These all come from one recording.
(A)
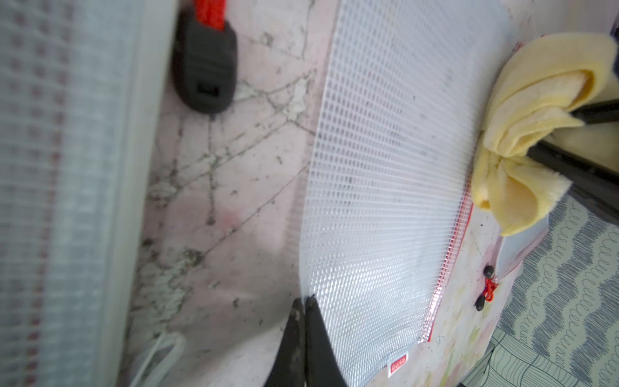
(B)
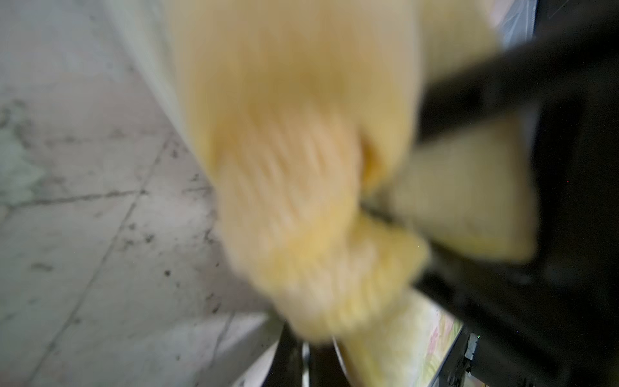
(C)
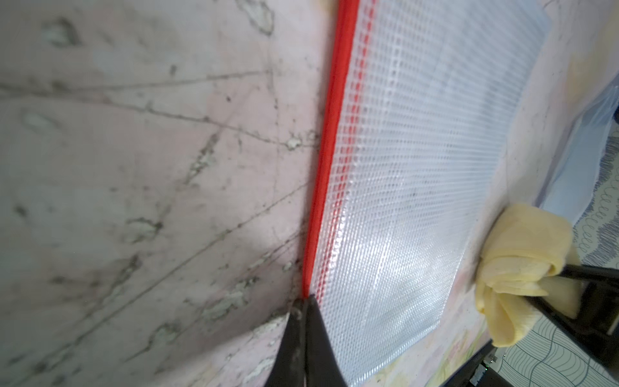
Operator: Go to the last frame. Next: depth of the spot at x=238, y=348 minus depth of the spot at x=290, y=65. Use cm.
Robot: About 2.3 cm
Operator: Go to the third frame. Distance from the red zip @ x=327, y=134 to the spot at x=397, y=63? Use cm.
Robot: About 3.5 cm
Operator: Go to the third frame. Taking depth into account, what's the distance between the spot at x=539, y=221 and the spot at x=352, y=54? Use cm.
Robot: About 22.6 cm
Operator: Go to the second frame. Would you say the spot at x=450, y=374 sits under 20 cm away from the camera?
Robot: No
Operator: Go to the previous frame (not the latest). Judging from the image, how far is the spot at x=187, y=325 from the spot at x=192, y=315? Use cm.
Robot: About 0.3 cm
